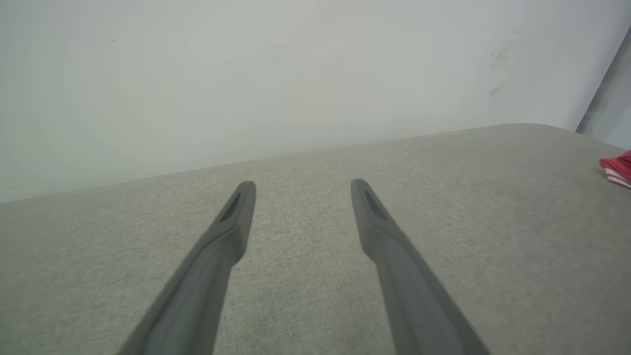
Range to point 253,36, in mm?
About 424 mm from the camera.

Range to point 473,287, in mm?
About 161 mm from the camera.

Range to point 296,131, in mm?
About 531 mm from the camera.

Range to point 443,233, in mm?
About 203 mm from the camera.

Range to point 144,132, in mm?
About 447 mm from the camera.

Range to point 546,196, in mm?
About 248 mm from the camera.

